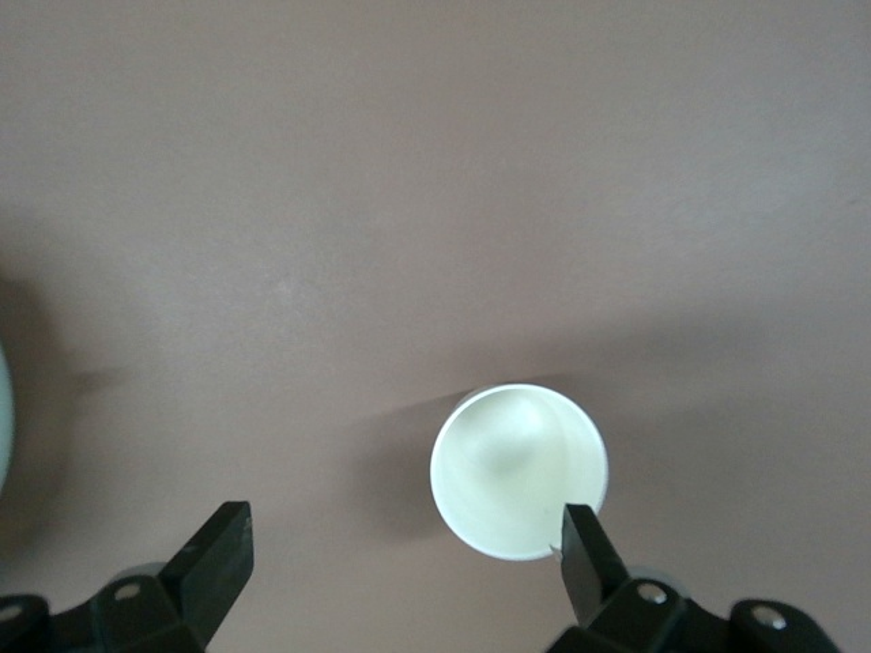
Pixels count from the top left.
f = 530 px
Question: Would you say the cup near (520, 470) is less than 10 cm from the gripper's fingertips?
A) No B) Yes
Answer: A) No

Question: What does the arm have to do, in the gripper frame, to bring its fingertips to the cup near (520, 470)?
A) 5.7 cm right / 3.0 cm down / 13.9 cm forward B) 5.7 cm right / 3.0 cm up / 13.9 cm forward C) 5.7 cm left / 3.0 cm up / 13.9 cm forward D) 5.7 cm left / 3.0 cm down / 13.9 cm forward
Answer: A) 5.7 cm right / 3.0 cm down / 13.9 cm forward

